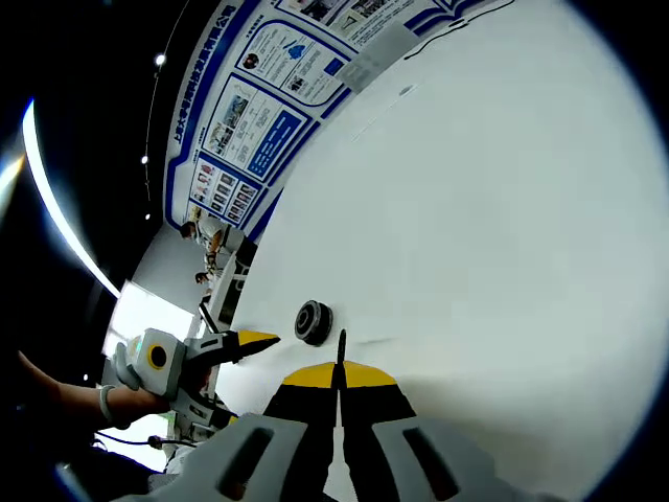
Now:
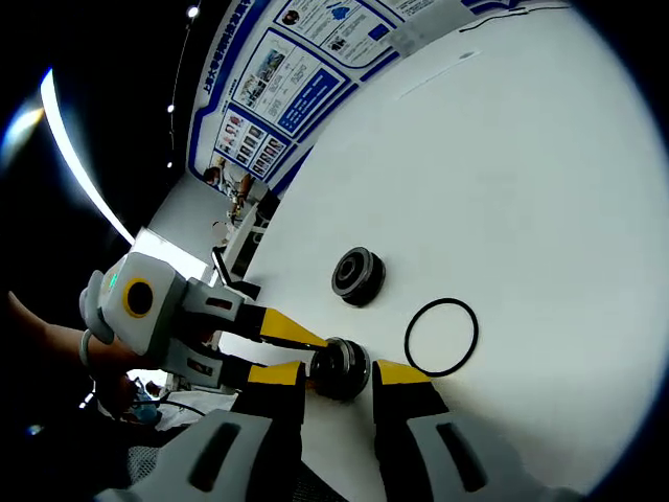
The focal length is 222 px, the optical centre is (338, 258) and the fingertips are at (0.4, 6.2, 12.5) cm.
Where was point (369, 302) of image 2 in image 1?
[323, 341]
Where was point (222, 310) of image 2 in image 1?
[211, 345]
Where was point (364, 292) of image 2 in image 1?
[316, 335]
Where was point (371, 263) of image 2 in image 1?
[319, 311]
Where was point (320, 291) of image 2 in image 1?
[289, 335]
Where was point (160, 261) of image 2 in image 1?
[166, 333]
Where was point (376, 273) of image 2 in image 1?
[324, 318]
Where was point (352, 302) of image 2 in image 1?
[310, 343]
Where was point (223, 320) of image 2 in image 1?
[214, 351]
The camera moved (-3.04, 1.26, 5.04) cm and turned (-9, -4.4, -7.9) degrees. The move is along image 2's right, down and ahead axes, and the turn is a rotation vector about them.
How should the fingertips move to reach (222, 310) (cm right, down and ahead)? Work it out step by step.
Match in image 1: (211, 345)
Lens distortion: too large to triangulate
Estimated depth ≈ 14.7 cm
Right of the camera ≈ -8.8 cm
Down from the camera ≈ 3.9 cm
Offset = (right, down, depth) - fingertips = (-8.8, 3.9, 14.7) - (0.4, 6.2, 12.5) = (-9.2, -2.3, 2.2) cm
Between the fingers? no
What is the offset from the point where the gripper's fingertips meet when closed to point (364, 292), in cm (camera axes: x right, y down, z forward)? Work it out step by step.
Match in image 1: (316, 335)
Lens distortion: small
With the camera's turn undone = (316, 335) rotated by (9, 4.4, 7.9) degrees = (326, 295)
Parallax in x = 326 - 364 = -38 px
Pixels from centre = 326 - 338 = -12 px
Depth = (focal length × move right - pixels from centre × move ahead) / parallax = (222 × (-3.04) - (-12) × 5.04) / (-38) = (-674.88 - (-60.48)) / (-38) = -614.4 / (-38) = 16.2 cm
Right of the camera = (x - centre x) × depth / focal length = (364 - 338) × 16.2 / 222 = 1.9 cm
Down from the camera = (y - centre y) × depth / focal length = (292 - 258) × 16.2 / 222 = 2.5 cm
Offset = (right, down, depth) - fingertips = (1.9, 2.5, 16.2) - (0.4, 6.2, 12.5) = (1.5, -3.7, 3.7) cm
Between the fingers? no
